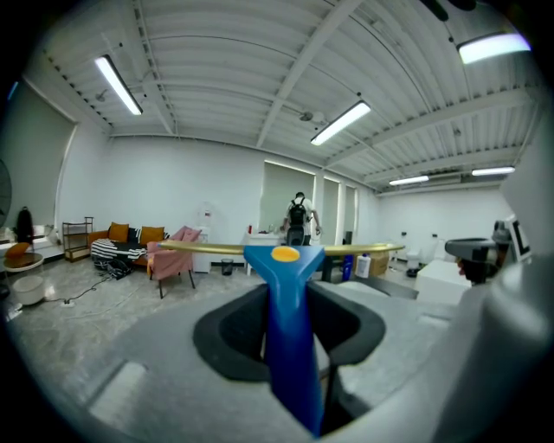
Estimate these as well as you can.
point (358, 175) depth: 3.464 metres
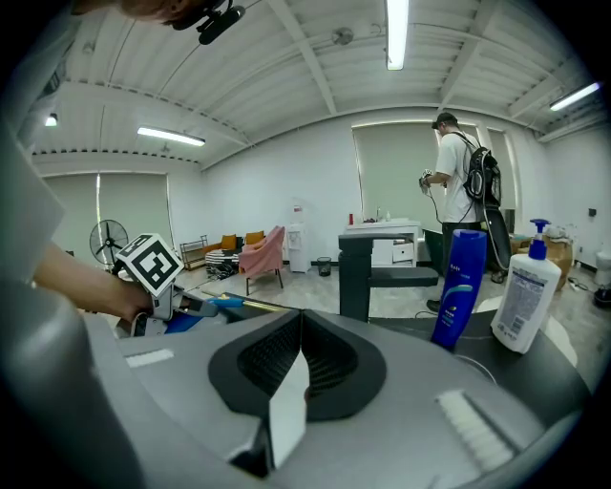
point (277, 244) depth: 1.783 metres
